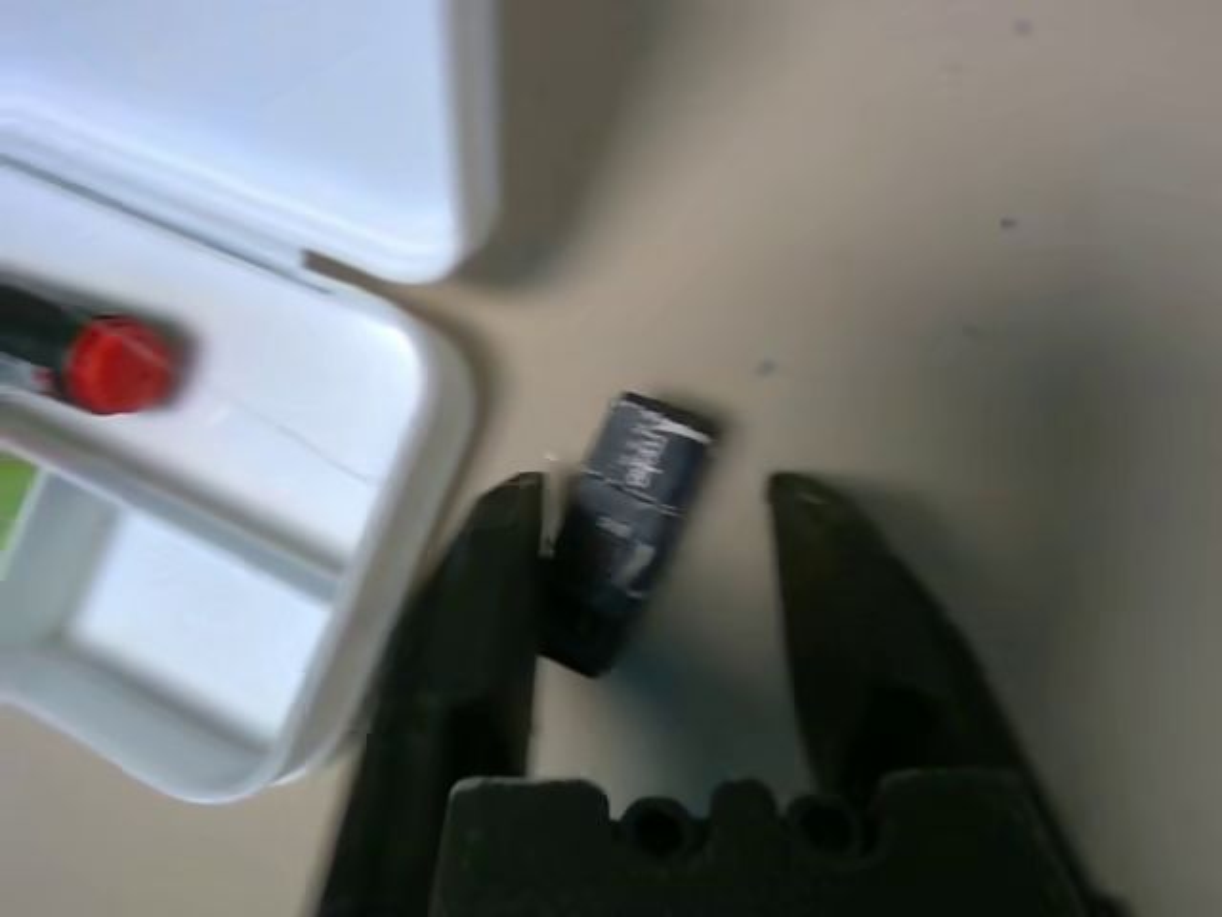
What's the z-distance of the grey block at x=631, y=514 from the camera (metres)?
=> Measured from the camera, the grey block at x=631, y=514 is 0.113 metres away.
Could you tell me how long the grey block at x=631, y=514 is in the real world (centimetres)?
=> The real-world length of the grey block at x=631, y=514 comes to approximately 4.3 centimetres.
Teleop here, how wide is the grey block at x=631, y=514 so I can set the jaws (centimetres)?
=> The width of the grey block at x=631, y=514 is 1.8 centimetres.
